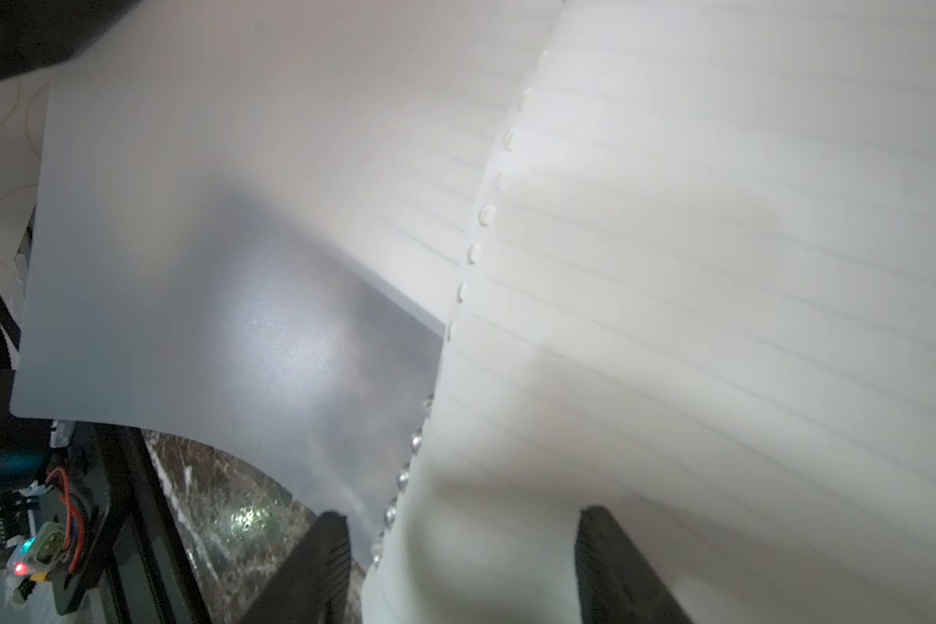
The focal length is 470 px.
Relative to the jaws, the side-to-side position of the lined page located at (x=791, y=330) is 5.7 cm right.
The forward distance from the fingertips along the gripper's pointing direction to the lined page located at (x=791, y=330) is 0.7 cm.
